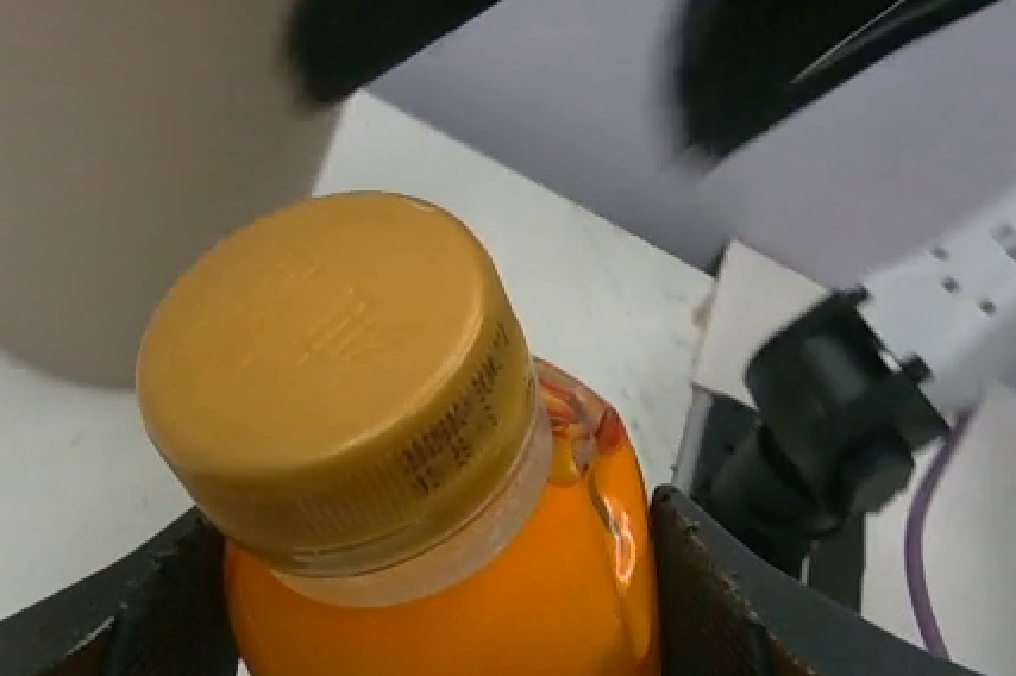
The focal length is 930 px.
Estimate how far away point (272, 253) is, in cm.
9.7
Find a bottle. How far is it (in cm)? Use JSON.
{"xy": [427, 501], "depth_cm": 8.8}
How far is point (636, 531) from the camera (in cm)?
12.0
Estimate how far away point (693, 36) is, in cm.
8.9
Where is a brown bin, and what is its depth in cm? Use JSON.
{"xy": [115, 113], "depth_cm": 32.5}
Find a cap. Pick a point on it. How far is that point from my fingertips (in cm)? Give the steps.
Where the fingertips would meet: pixel (447, 549), depth ≈ 14.8 cm
Cap: pixel (336, 374), depth ≈ 8.5 cm
Forward = object depth − fingertip depth = 8.5 − 14.8 = -6.3 cm
Right of the fingertips ≈ -0.7 cm
Down from the fingertips ≈ -2.6 cm
Total distance = √(forward² + right² + down²) = √((-6.3)² + (-0.7)² + (-2.6)²) = 6.9 cm
